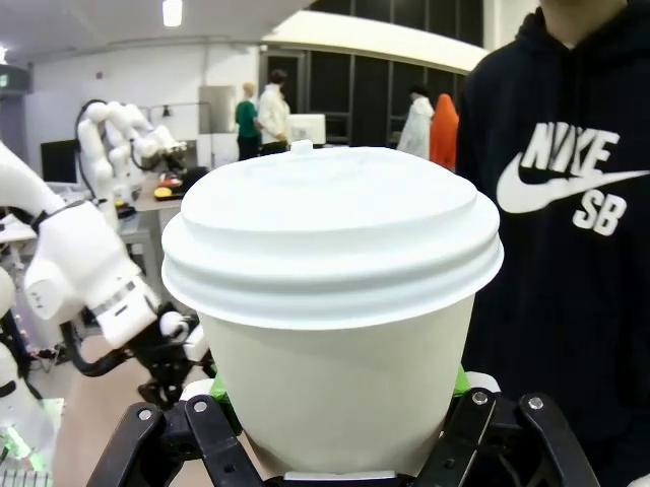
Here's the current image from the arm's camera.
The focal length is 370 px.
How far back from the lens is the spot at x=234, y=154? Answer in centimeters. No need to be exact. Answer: 572 centimeters
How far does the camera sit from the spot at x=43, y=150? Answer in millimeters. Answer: 2310 millimeters
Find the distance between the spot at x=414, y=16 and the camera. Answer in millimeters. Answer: 6065 millimeters
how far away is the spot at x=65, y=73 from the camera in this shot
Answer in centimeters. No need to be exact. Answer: 454 centimeters
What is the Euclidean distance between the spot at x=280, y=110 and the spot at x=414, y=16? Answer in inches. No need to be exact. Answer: 168 inches
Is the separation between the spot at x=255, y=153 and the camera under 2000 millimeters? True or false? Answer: false
